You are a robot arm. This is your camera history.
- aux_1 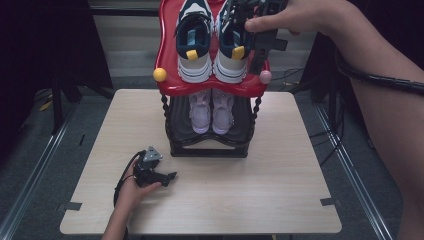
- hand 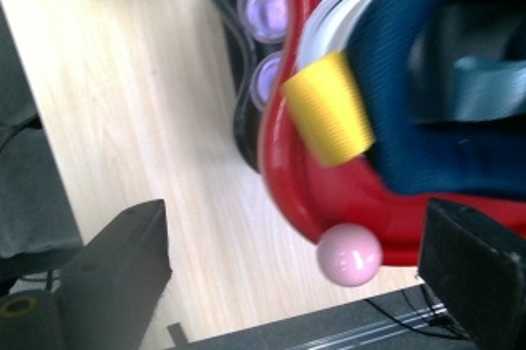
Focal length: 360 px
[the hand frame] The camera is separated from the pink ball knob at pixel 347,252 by 0.167 meters.
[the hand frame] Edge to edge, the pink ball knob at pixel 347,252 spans 0.030 meters.
